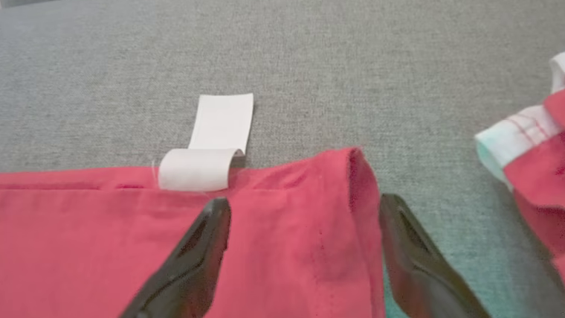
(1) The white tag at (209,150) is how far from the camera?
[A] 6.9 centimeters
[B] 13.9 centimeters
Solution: B
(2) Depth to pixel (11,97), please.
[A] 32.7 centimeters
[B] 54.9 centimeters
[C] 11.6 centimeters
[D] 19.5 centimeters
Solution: D
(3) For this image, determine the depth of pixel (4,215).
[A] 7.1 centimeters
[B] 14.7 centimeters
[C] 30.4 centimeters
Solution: B
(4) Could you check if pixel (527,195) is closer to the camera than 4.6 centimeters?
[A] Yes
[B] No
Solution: B
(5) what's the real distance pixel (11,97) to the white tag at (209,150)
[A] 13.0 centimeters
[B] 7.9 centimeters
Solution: A
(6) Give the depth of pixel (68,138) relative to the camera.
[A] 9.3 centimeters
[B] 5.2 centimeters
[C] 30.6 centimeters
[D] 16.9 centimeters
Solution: D
